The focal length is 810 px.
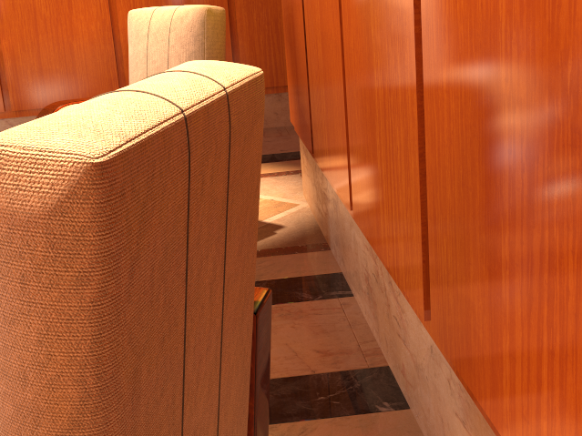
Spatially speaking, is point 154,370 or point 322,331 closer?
point 154,370

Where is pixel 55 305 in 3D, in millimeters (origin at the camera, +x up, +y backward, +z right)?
(-71, -654, -192)

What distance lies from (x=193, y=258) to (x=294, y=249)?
2.34 m

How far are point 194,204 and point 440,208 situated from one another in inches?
26.9

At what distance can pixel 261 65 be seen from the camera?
5.57 metres

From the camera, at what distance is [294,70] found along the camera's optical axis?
3.46m

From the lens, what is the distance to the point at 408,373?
2010mm

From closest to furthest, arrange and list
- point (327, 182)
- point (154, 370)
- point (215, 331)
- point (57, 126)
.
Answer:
point (57, 126) < point (154, 370) < point (215, 331) < point (327, 182)

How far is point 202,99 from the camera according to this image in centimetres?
86

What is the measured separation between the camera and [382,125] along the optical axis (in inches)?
71.6

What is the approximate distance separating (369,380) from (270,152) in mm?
2916

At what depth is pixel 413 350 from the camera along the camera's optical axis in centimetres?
193

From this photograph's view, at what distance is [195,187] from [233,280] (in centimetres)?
24

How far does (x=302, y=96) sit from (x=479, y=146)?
6.97 feet

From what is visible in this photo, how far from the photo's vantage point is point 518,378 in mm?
1134

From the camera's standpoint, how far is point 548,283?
992 millimetres

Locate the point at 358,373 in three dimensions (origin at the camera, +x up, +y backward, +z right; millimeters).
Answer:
(-421, -2219, 181)

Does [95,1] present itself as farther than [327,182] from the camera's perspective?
Yes

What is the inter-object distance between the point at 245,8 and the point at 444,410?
4213 mm

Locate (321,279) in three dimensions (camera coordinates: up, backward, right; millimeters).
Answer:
(-219, -2886, 106)

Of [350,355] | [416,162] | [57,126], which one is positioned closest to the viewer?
[57,126]

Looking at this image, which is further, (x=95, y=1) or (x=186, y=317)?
(x=95, y=1)

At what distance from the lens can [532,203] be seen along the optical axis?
1013 mm
